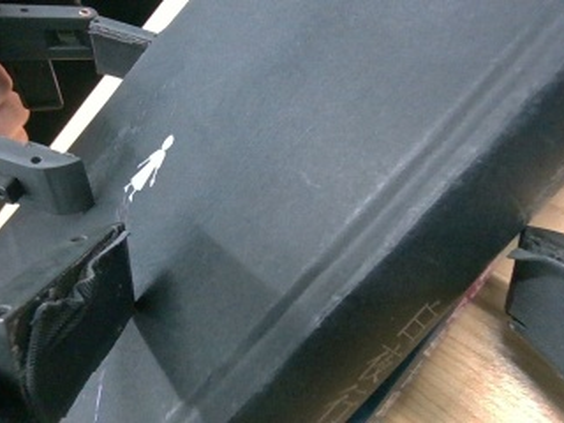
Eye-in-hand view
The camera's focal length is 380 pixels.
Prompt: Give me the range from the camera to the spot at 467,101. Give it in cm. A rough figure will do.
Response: 7

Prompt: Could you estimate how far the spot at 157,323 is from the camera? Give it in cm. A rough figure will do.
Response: 8

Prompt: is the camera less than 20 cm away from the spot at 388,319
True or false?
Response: true

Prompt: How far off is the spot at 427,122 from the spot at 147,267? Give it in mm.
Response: 71

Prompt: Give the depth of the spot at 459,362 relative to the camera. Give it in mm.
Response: 114

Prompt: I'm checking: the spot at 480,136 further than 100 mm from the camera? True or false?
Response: false

